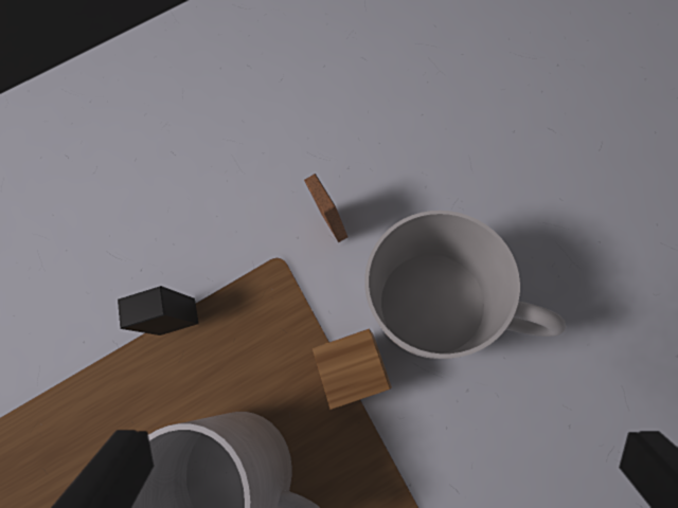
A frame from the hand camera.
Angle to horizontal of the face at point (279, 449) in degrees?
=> 90 degrees
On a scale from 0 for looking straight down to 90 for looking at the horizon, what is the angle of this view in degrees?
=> 19 degrees
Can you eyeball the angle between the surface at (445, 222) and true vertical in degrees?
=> 2 degrees
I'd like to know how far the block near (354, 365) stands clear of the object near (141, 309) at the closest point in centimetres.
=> 11 centimetres
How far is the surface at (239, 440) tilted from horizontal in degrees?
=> 90 degrees
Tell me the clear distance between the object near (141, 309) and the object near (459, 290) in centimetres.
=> 14 centimetres
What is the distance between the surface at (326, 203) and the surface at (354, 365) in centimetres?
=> 11 centimetres
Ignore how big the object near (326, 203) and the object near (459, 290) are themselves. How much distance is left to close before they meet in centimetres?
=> 4 centimetres
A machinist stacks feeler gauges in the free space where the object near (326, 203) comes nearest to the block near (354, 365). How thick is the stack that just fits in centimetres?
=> 8 centimetres
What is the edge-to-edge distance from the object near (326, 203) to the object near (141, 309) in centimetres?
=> 13 centimetres
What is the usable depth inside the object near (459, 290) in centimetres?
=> 7 centimetres
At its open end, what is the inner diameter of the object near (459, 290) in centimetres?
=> 8 centimetres
